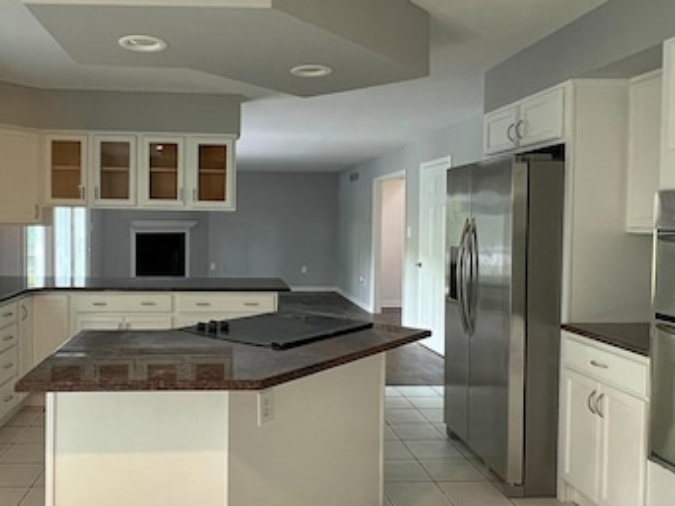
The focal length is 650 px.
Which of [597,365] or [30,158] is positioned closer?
[597,365]

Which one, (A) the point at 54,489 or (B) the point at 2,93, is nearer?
(A) the point at 54,489

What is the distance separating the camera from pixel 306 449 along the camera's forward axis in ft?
8.48

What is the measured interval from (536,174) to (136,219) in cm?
732

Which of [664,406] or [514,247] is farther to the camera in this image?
[514,247]

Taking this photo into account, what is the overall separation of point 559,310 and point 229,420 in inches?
73.5

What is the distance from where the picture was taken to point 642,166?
319cm

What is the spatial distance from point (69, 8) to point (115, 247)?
7.75 metres

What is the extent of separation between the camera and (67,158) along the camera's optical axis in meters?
4.60

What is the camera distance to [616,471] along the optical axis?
113 inches

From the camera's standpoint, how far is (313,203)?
40.0ft

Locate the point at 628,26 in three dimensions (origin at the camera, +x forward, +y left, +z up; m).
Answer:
(2.82, -1.19, 0.94)

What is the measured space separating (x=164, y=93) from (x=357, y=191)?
6.28m

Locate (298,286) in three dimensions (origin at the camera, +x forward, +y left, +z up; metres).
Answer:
(12.34, 0.80, -0.63)

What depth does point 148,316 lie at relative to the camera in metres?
4.44

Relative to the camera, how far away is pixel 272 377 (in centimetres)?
208

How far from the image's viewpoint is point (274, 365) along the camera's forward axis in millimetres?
2239

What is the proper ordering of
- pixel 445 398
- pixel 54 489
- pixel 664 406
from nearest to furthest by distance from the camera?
1. pixel 54 489
2. pixel 664 406
3. pixel 445 398

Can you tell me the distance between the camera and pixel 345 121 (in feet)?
20.0

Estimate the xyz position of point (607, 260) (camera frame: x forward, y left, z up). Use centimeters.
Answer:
(332, -128, -3)

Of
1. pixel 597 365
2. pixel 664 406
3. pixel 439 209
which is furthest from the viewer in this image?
pixel 439 209

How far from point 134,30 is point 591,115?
2.18 metres

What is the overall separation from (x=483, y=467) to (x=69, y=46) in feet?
9.70
